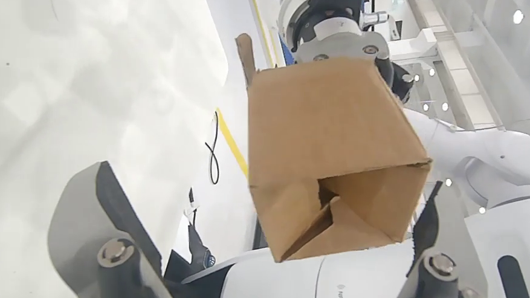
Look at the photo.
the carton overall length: 4.7 inches.
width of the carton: 3.1 inches.
